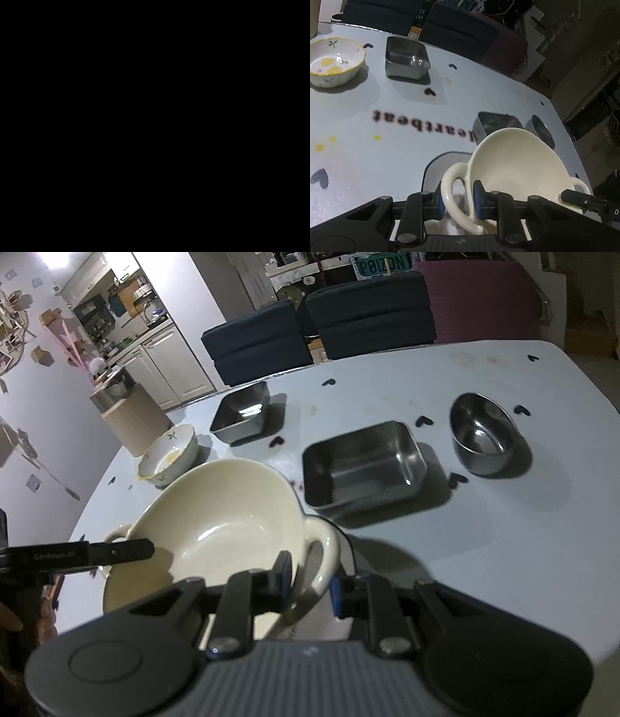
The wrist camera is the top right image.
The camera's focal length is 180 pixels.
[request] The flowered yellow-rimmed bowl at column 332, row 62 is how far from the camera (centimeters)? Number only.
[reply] 30.3
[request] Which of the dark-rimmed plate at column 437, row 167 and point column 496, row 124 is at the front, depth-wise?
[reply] dark-rimmed plate at column 437, row 167
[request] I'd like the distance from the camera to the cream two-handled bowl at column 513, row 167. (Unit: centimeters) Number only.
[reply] 21.6
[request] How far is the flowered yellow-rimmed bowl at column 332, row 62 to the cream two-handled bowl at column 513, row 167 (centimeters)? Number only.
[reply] 40.7
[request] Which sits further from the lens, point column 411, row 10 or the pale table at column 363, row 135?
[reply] point column 411, row 10
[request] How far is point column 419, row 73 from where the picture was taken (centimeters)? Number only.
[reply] 38.7
